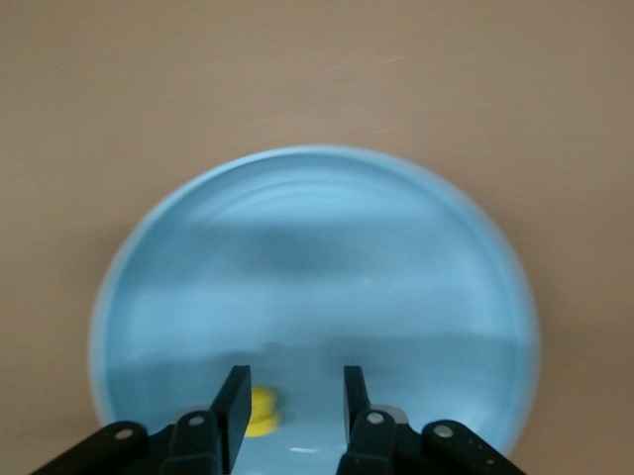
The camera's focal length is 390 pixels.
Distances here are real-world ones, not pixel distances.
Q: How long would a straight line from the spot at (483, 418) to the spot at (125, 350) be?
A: 0.17 m
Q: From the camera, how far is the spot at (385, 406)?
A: 0.19 m
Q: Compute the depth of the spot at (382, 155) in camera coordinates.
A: 0.18 m
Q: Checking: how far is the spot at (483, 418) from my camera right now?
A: 0.19 m
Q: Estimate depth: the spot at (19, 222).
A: 0.19 m
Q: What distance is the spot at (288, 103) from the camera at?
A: 0.18 m
